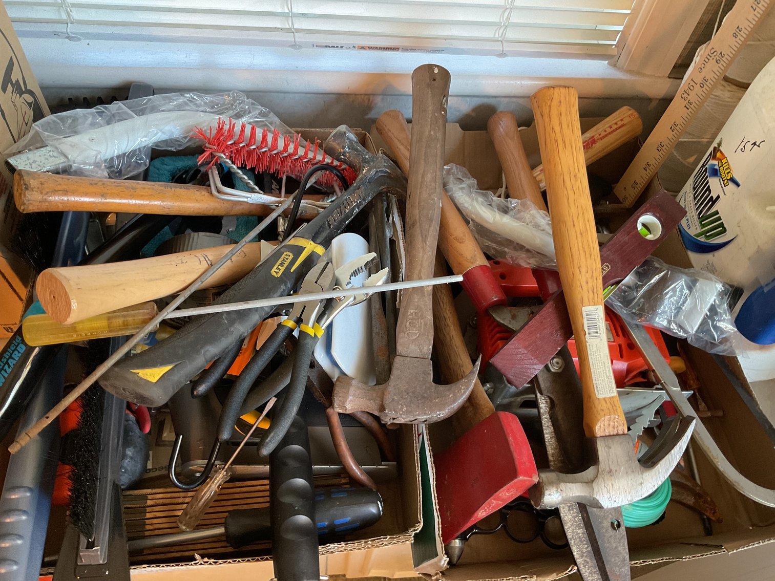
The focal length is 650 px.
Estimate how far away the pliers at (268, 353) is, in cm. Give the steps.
Edges: (331, 267), (217, 437)
True size across the line of sight: about 17.8 cm
Size in the image = sqrt((331 - 217)^2 + (437 - 267)^2) = 205 px
Distance from the camera = focal length * true size / size in the image = 650 * 17.8 / 205 = 56.4 cm
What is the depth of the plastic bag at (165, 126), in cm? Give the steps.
Edges: (10, 161), (271, 111)
True size across the line of sight: about 25.1 cm
Size in the image = sqrt((271 - 10)^2 + (161 - 111)^2) = 266 px
Distance from the camera = focal length * true size / size in the image = 650 * 25.1 / 266 = 61.3 cm
